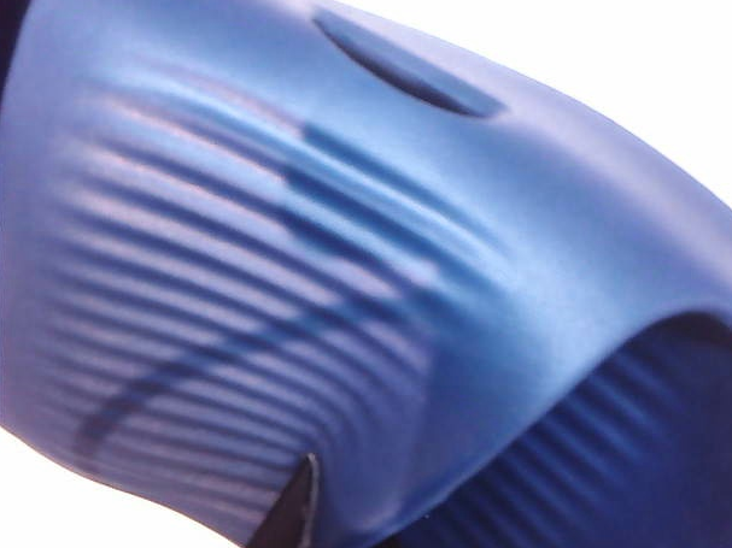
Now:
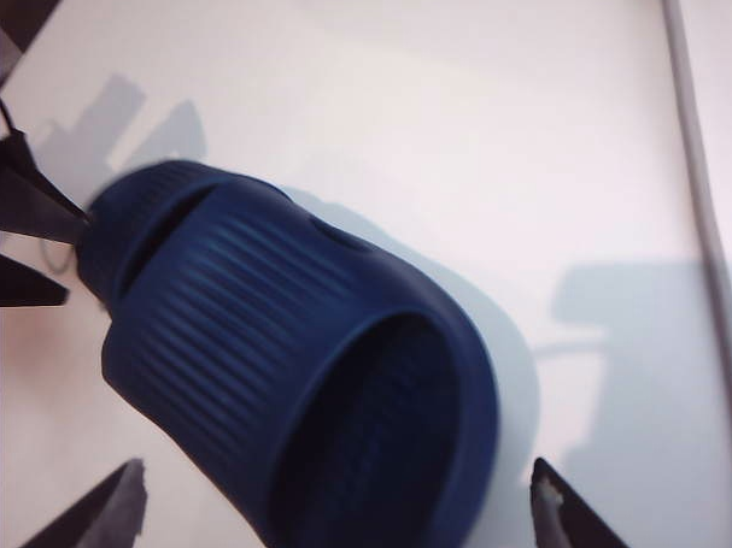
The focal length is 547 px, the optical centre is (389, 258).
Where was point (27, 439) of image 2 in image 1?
out of view
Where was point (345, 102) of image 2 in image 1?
out of view
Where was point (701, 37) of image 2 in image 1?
out of view
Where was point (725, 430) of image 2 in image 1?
out of view
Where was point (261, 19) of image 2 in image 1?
out of view
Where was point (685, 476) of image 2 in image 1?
out of view
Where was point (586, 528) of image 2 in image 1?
on the gripper
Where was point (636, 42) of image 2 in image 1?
out of view
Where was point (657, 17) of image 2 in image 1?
out of view
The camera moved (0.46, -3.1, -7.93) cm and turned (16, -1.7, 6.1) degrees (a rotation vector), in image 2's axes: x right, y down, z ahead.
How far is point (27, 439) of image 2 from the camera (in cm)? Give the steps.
Same point in image 1: out of view, so can't triangulate
Depth: about 39.1 cm
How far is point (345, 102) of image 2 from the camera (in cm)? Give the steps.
Same point in image 1: out of view, so can't triangulate
Depth: about 36.2 cm
